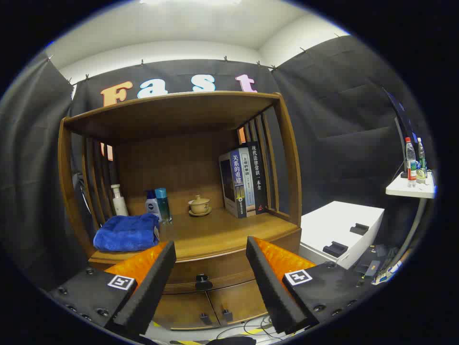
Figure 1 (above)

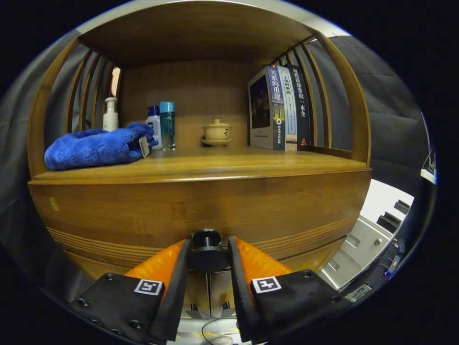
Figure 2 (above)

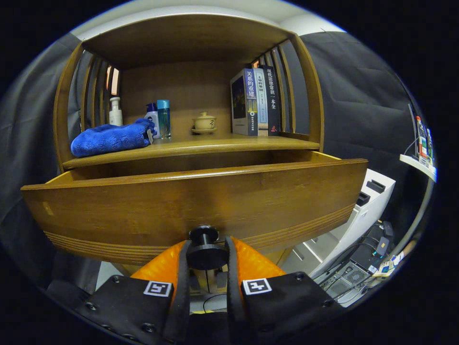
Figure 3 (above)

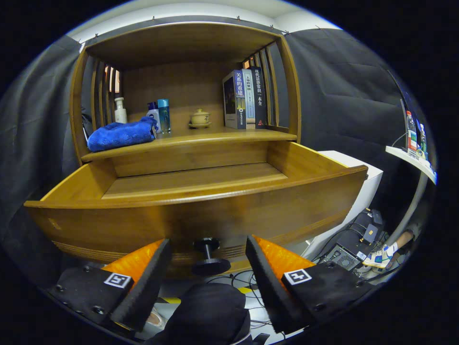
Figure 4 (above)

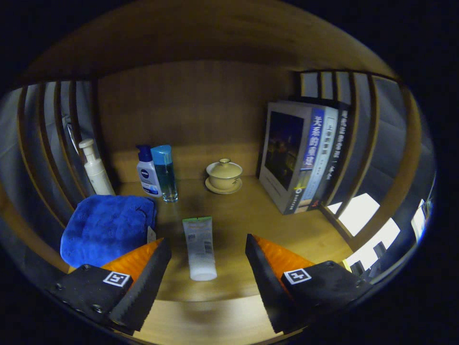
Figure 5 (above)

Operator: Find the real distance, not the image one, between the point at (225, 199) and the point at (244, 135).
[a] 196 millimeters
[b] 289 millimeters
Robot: a
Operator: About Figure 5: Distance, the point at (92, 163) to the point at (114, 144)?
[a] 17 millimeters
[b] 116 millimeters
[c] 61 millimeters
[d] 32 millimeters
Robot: b
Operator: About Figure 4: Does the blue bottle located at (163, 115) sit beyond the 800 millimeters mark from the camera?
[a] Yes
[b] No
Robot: b
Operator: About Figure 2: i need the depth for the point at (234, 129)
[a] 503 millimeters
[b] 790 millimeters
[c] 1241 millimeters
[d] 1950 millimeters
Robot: a
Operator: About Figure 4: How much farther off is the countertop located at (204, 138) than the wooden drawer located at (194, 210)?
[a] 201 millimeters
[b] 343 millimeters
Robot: a
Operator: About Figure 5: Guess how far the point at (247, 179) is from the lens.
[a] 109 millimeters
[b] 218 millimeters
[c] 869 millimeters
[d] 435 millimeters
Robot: d
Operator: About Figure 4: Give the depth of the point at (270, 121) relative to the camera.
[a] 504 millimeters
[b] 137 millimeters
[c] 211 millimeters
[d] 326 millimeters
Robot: a
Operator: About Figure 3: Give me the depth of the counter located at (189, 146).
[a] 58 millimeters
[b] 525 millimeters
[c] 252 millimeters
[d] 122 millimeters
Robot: c
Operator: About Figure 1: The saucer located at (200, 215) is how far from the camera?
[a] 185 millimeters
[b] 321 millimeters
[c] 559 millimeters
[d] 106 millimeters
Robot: c
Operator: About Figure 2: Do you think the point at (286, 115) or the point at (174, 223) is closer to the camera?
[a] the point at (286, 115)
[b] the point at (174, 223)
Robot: b
